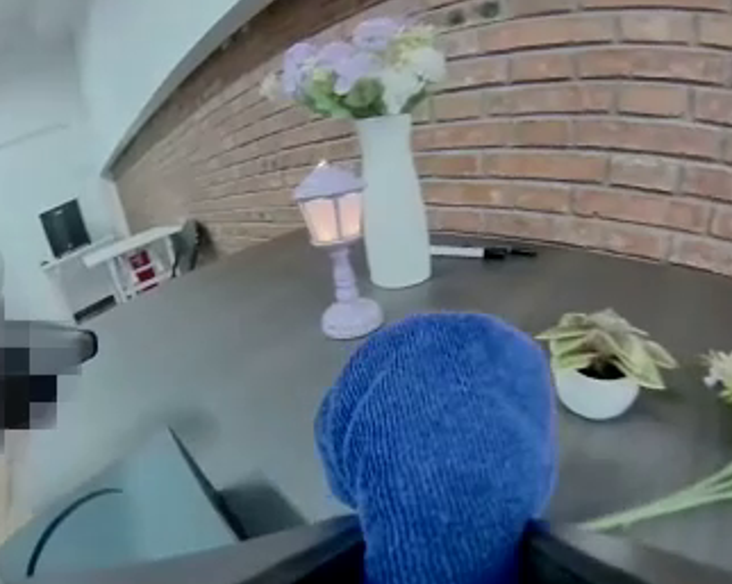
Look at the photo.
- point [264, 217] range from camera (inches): 53.0
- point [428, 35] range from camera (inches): 15.6
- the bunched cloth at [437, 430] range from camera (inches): 3.5
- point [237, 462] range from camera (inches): 9.9
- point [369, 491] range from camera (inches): 3.4
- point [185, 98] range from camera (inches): 60.9
